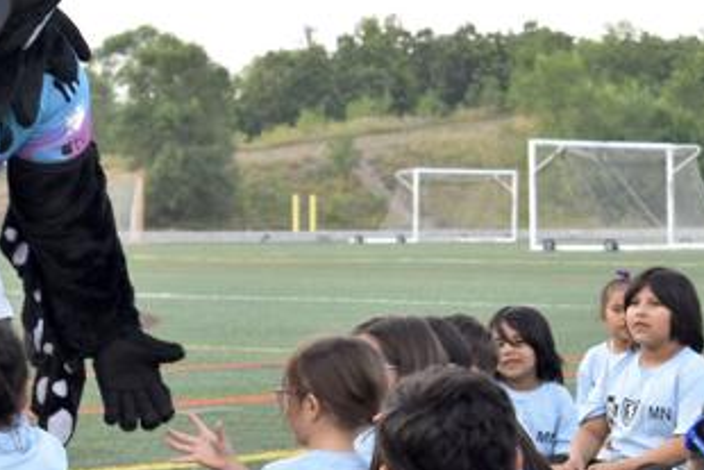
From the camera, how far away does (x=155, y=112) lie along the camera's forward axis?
59837mm

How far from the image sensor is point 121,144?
59.8m

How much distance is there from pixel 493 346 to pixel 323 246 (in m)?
36.9

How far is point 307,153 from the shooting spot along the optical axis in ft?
241

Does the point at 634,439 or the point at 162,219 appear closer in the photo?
the point at 634,439

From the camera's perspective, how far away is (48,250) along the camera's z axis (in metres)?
6.66

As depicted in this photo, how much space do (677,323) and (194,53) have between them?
177 ft

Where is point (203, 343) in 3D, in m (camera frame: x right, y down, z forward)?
(-1.04, 0.77, 16.35)

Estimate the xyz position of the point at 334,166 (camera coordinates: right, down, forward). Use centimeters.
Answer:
(-52, -207, 7089)

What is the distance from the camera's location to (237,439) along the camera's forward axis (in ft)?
34.2

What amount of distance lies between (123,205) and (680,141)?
24.7 m

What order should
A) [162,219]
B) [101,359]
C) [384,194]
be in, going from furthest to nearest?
[384,194] > [162,219] > [101,359]

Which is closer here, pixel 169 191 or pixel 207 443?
pixel 207 443

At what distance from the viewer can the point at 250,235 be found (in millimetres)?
53381

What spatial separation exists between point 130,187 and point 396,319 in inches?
1658

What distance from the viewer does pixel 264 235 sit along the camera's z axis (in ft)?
169

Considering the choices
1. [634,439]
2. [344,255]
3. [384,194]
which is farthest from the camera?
[384,194]

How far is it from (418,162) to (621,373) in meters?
65.2

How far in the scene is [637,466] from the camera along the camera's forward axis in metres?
8.16

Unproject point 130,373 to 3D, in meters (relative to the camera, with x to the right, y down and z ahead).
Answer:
(-0.63, 0.39, 6.58)

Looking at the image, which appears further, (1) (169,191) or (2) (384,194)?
(2) (384,194)

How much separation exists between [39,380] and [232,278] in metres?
20.6

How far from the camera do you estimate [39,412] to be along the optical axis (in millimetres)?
6665
